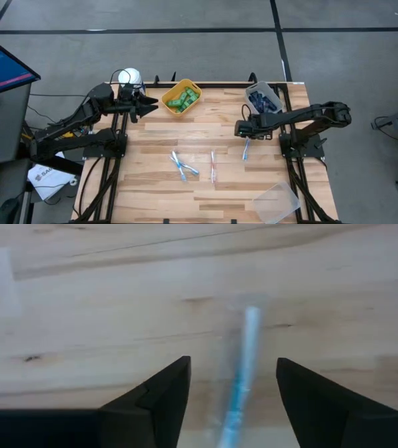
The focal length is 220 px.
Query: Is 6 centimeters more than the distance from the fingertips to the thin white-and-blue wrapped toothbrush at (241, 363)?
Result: Yes
